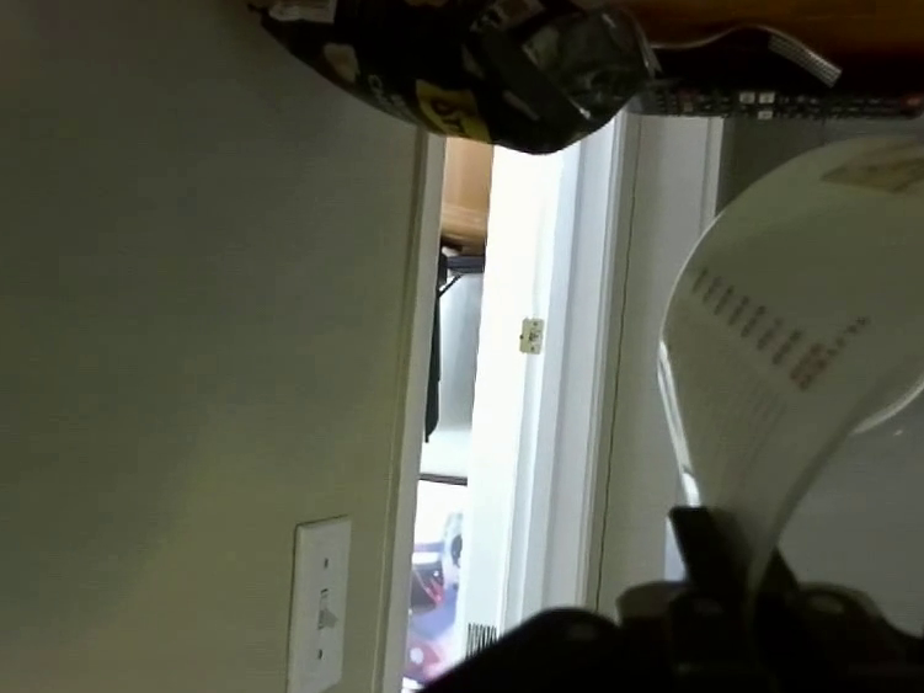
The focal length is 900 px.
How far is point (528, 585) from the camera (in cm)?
152.5
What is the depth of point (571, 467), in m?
1.472
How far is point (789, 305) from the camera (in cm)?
14.9
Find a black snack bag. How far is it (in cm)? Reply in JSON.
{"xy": [509, 72], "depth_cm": 38.7}
